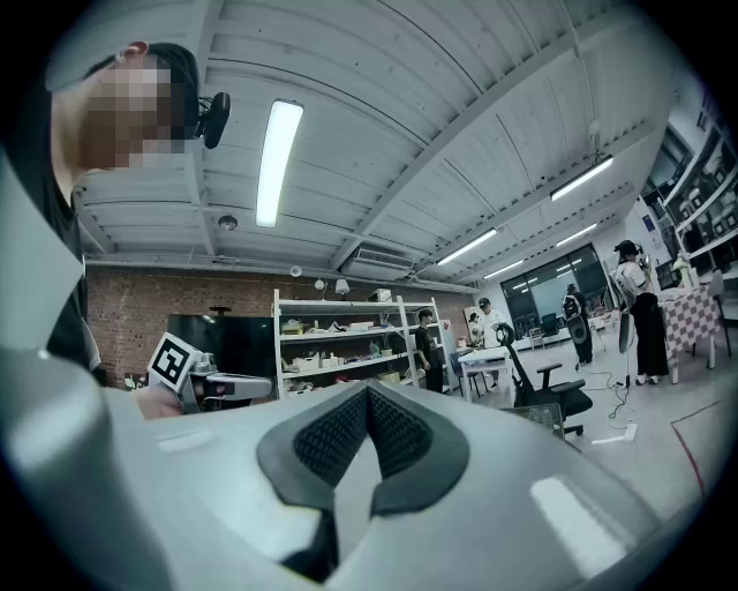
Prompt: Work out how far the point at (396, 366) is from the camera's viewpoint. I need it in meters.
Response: 3.14 metres

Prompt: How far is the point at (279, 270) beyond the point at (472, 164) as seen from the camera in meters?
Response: 0.97 metres

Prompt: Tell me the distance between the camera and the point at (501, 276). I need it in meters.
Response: 4.97 metres

